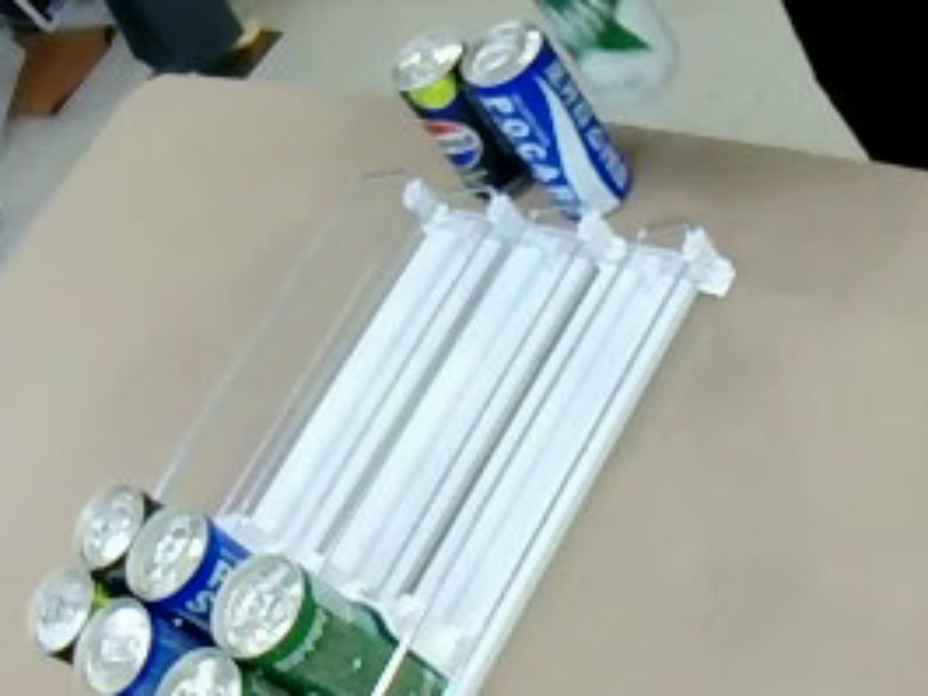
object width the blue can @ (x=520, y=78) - 0.052 m.
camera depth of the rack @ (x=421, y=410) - 0.767 m.
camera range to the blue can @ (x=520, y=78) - 0.689 m.
